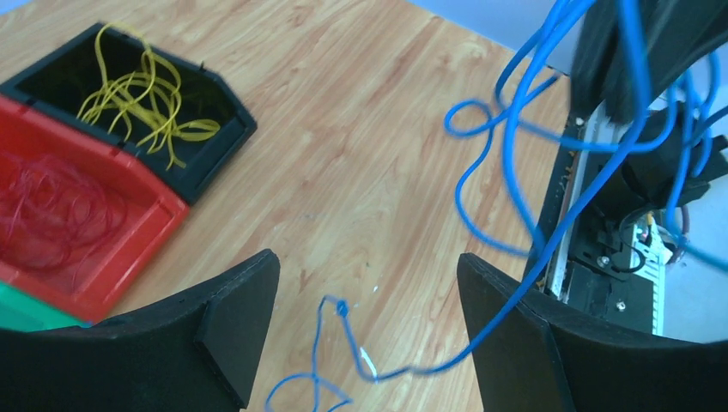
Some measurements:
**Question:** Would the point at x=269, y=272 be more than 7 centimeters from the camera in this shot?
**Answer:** yep

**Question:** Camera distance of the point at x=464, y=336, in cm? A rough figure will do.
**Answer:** 36 centimeters

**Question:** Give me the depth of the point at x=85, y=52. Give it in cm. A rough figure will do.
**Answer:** 36 centimeters

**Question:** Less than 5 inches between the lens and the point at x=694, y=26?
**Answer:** yep

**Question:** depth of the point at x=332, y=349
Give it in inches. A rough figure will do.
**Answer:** 13 inches

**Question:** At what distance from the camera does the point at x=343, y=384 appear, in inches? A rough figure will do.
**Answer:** 13 inches

